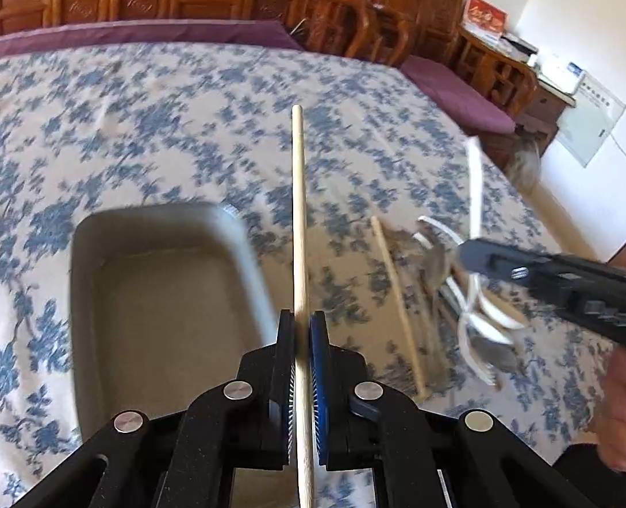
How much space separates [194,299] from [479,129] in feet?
3.75

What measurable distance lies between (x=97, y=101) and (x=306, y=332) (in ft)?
1.46

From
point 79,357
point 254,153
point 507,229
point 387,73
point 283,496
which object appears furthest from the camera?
point 387,73

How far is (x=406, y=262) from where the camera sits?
34.6 centimetres

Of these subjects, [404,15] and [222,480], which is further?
[404,15]

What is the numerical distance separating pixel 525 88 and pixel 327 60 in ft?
3.15

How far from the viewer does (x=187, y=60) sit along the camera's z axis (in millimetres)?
511

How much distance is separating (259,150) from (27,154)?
27.8 centimetres

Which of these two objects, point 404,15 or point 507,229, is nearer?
point 507,229

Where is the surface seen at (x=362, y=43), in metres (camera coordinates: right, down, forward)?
(0.128, -0.525, 0.765)

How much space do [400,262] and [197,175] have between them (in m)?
0.22

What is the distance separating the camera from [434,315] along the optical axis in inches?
12.24

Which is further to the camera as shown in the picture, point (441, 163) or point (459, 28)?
point (459, 28)

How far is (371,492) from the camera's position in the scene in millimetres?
198

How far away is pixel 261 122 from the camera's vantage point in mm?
437

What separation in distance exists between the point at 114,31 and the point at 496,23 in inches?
68.92

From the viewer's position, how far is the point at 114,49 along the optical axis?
19.29 inches

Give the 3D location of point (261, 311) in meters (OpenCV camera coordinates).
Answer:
(-0.036, 0.040, 0.244)

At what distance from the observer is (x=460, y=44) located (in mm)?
1355

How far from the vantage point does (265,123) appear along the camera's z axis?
1.437 ft

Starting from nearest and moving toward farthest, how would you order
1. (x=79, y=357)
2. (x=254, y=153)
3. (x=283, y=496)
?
(x=79, y=357) → (x=283, y=496) → (x=254, y=153)

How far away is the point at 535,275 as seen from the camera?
0.15m

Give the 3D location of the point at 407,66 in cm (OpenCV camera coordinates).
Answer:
(34.0, -65.8, 109.5)
